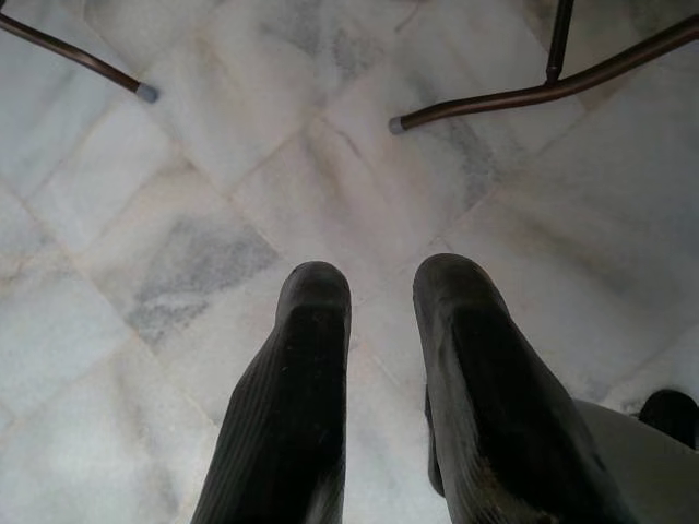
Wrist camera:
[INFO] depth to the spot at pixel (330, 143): 70.4 centimeters
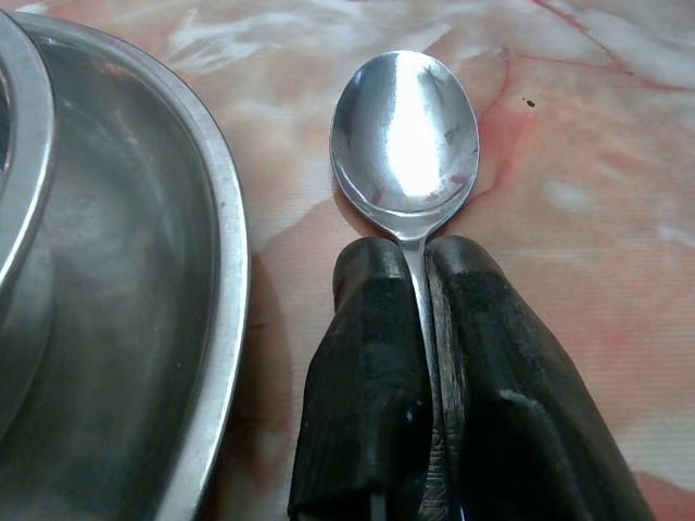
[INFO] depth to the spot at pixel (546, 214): 12.1 centimeters
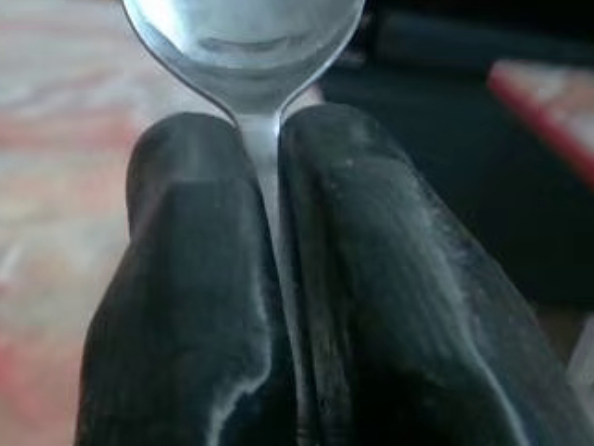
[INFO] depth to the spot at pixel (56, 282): 31.0 centimeters
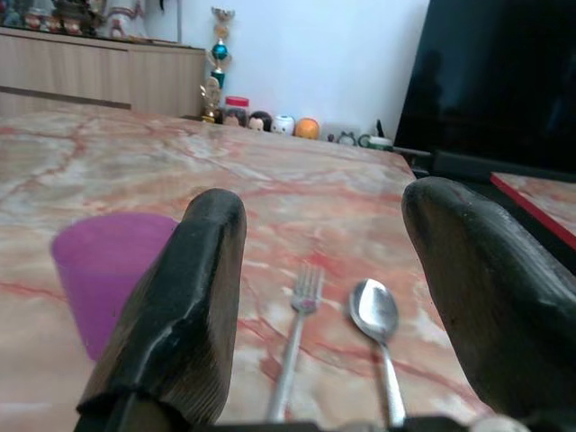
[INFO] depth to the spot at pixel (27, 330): 24.1 centimeters
